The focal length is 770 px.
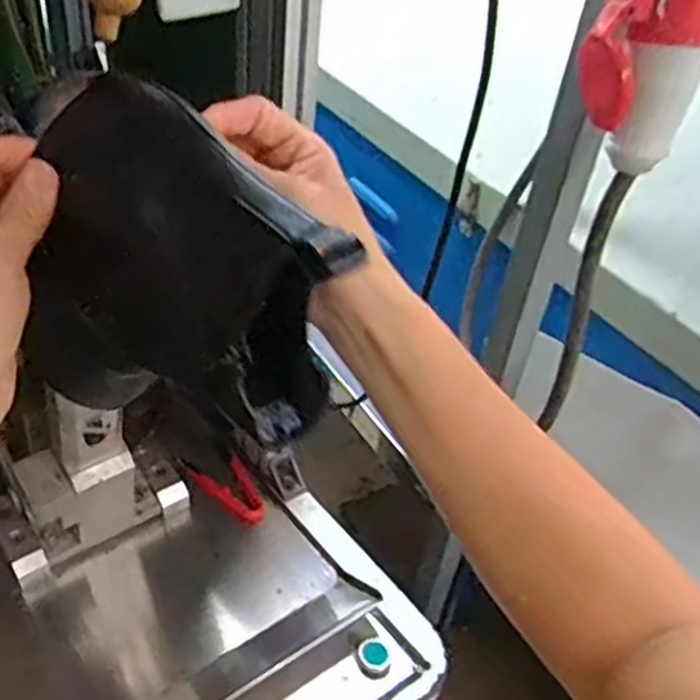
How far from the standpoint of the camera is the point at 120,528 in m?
0.725

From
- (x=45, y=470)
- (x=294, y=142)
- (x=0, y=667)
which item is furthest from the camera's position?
(x=0, y=667)

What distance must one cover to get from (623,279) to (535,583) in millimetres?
423

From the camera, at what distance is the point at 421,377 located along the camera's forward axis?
1.298 feet

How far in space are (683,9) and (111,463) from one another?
51.5 centimetres

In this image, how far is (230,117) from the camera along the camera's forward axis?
0.386m

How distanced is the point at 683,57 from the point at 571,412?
40.3cm

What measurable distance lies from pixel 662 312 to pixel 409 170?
0.394 metres

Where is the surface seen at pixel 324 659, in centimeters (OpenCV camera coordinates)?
(-2.4, 27.5, 67.8)

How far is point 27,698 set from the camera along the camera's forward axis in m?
0.706

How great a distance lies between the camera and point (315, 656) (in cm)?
67.4

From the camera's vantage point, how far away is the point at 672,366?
0.741 meters

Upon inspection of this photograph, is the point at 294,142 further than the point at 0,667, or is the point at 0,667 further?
the point at 0,667

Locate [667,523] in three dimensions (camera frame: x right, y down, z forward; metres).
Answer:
(0.301, 0.169, 0.789)

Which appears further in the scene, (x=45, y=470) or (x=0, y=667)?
(x=0, y=667)

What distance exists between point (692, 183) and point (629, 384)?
19.2cm

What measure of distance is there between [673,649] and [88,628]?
0.569 m

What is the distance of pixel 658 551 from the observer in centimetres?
40.6

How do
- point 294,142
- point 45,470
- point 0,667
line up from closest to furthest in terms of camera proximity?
point 294,142 < point 45,470 < point 0,667

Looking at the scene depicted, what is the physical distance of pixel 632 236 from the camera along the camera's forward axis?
0.787 metres

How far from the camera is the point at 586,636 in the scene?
395mm

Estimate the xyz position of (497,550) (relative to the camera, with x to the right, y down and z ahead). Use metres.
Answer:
(0.074, 0.103, 0.406)
